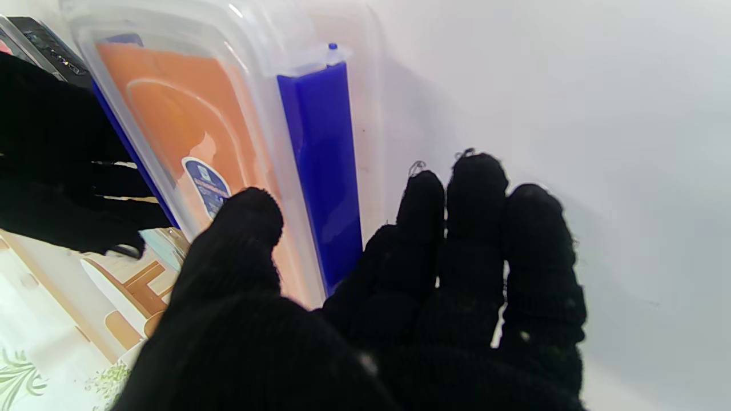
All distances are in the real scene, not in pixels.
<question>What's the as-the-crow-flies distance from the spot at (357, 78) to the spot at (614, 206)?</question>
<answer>around 13.4 centimetres</answer>
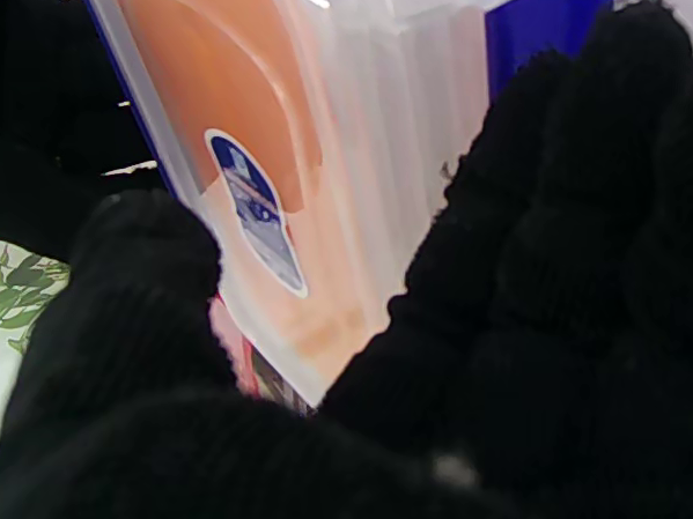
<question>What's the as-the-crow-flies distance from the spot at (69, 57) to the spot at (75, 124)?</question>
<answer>around 2.3 centimetres</answer>
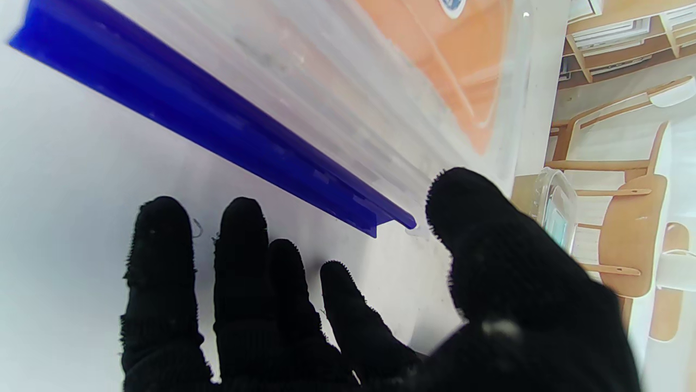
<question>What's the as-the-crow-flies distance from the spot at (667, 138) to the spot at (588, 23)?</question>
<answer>around 28.8 centimetres</answer>
